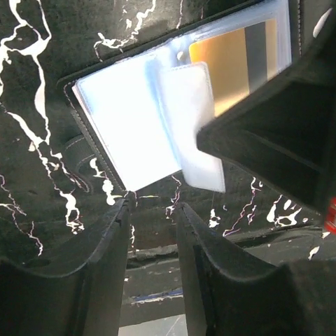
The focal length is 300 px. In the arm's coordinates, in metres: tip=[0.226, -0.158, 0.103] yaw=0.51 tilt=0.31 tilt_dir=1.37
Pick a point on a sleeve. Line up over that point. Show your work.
Sleeve: at (124, 126)
Spot straight below the gripper: (130, 131)
Gap right in the image ≈ -0.004 m
Gap up in the image ≈ 0.003 m
Image right, in the arm's axes = (cos(yaw), sin(yaw)) = (cos(0.51), sin(0.51)) = (0.873, 0.488)
Image up, in the arm's axes = (-sin(yaw), cos(yaw)) = (-0.488, 0.873)
Move = gap right × image right + gap up × image up = -0.004 × (0.873, 0.488) + 0.003 × (-0.488, 0.873) = (-0.005, 0.001) m
Target = tip + move = (0.226, -0.158) + (-0.005, 0.001) = (0.221, -0.157) m
Length of the move = √((-0.005)² + 0.001²) = 0.005 m
Lined up before the move (within 0.02 m)? 0.005 < 0.02, so yes
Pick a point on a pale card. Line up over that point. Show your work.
Pale card: at (194, 126)
Spot straight below the gripper: (130, 131)
Gap right in the image ≈ 0.036 m
Gap up in the image ≈ 0.014 m
Image right, in the arm's axes = (cos(yaw), sin(yaw)) = (cos(0.51), sin(0.51)) = (0.873, 0.488)
Image up, in the arm's axes = (-sin(yaw), cos(yaw)) = (-0.488, 0.873)
Move = gap right × image right + gap up × image up = 0.036 × (0.873, 0.488) + 0.014 × (-0.488, 0.873) = (0.025, 0.030) m
Target = tip + move = (0.226, -0.158) + (0.025, 0.030) = (0.251, -0.128) m
Length of the move = √(0.025² + 0.030²) = 0.039 m
Lined up before the move (within 0.02 m)? 0.039 ≥ 0.02, so no
